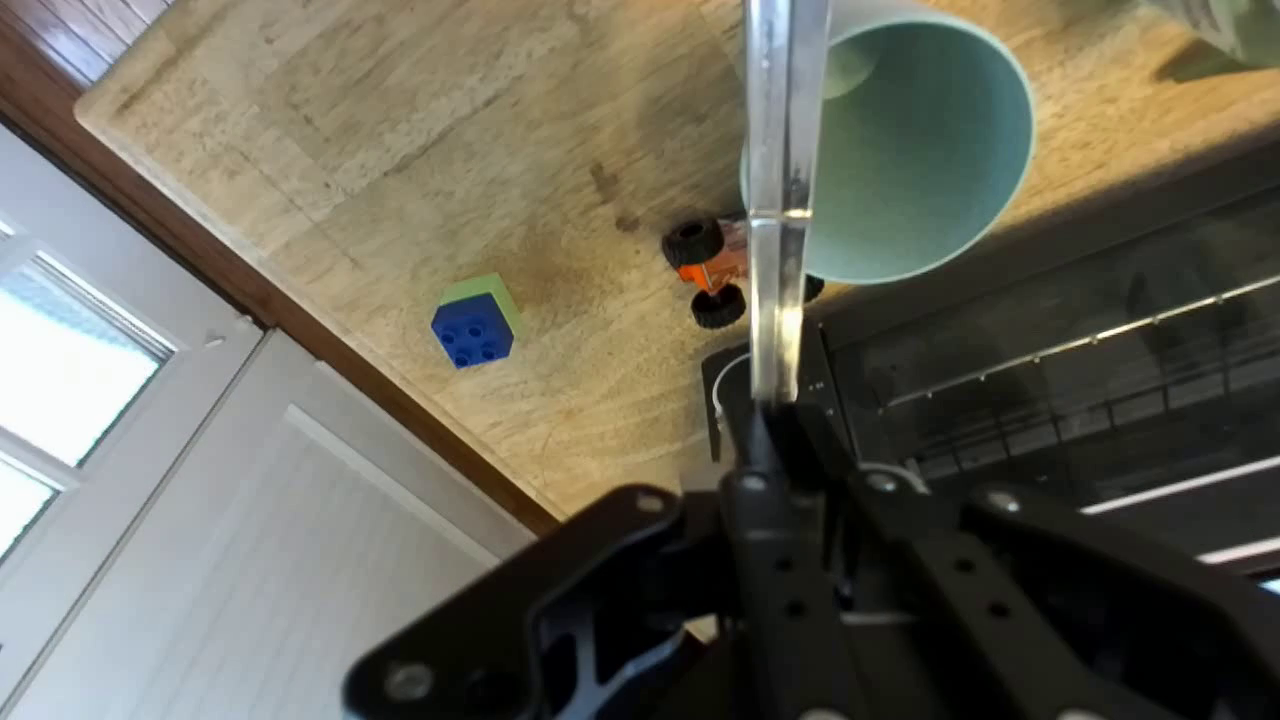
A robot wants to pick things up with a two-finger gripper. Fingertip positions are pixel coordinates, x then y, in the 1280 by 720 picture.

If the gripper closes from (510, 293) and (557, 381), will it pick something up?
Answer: No

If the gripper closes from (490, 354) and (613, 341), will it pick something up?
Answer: No

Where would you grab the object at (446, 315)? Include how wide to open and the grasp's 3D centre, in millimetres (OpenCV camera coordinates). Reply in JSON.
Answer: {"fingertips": [[415, 314], [542, 300]], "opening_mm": 78, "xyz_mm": [-97, -33, 425]}

